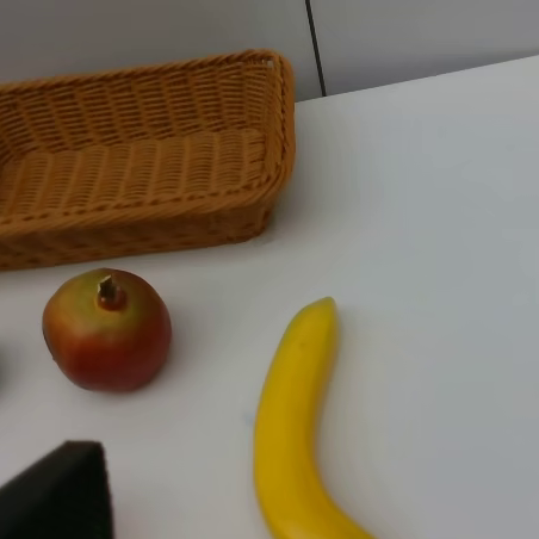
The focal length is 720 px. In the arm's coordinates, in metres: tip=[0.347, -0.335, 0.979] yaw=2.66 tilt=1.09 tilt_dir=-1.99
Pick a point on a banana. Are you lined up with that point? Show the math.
Banana: pixel (290, 441)
Spot straight below the gripper: below the picture
Gap right in the picture ≈ -0.070 m
Gap up in the picture ≈ 0.135 m
Picture right, in the arm's axes = (cos(yaw), sin(yaw)) = (cos(2.66), sin(2.66)) = (-0.886, 0.463)
Picture up, in the arm's axes = (-sin(yaw), cos(yaw)) = (-0.463, -0.886)
Move = gap right · picture right + gap up · picture up = -0.070 · (-0.886, 0.463) + 0.135 · (-0.463, -0.886) = (0.000, -0.152) m
Goal = tip + move = (0.347, -0.335) + (0.000, -0.152) = (0.347, -0.487) m
Length of the move = √(0.000² + (-0.152)²) = 0.152 m
Lined up (within 0.02 m)? 0.152 ≥ 0.02, so no
